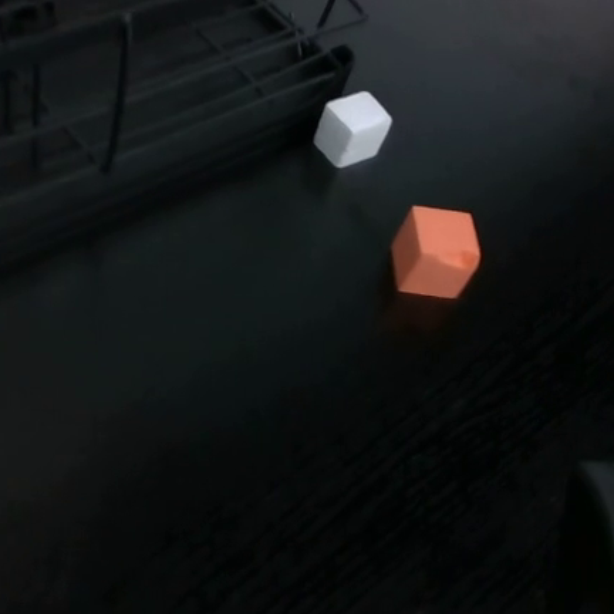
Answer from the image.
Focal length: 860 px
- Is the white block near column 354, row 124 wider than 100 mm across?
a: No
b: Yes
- a
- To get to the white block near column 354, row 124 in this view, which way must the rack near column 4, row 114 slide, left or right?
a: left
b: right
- b
